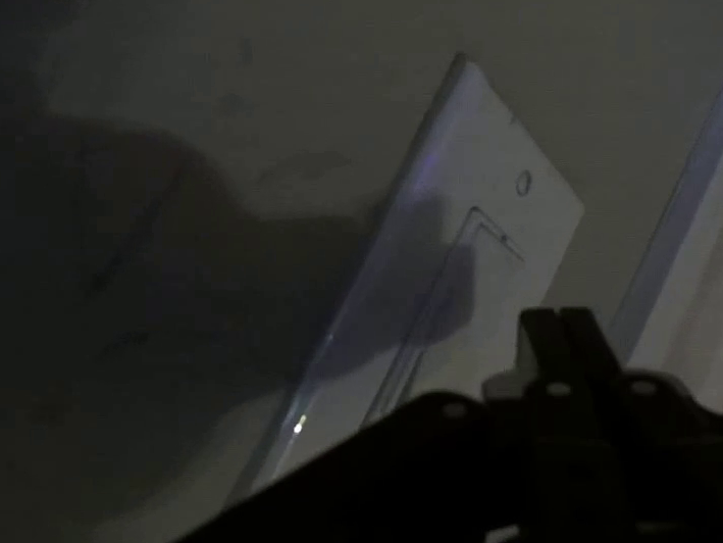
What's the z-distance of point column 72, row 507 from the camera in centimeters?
Somewhere near 14.3 cm.

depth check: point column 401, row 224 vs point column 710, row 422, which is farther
Point column 401, row 224.

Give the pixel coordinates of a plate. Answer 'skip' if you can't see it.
column 474, row 138

